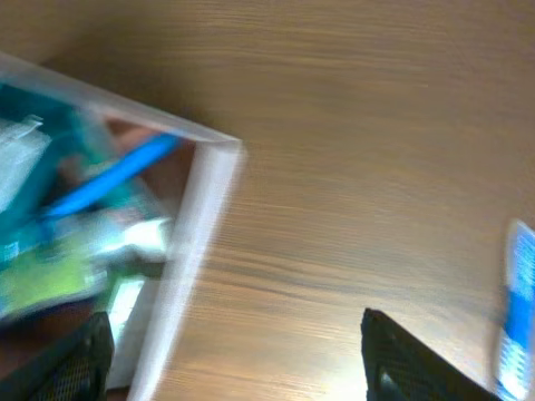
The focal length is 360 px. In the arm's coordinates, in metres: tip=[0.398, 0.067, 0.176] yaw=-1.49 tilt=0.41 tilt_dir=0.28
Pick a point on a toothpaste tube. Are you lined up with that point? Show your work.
Toothpaste tube: at (527, 245)
Where the gripper would land: (249, 237)
Error right in the image ≈ 0.199 m
Error up in the image ≈ -0.002 m
Image right, in the arm's axes = (cos(yaw), sin(yaw)) = (cos(-1.49), sin(-1.49)) = (0.081, -0.997)
Image up, in the arm's axes = (-sin(yaw), cos(yaw)) = (0.997, 0.081)
Move = error right * image right + error up * image up = 0.199 * (0.081, -0.997) + (-0.002) * (0.997, 0.081) = (0.014, -0.199) m
Goal = tip + move = (0.398, 0.067) + (0.014, -0.199) = (0.412, -0.132) m
Length of the move = sqrt(0.014^2 + (-0.199)^2) = 0.199 m
Lined up (within 0.02 m)? 0.199 >= 0.02, so no
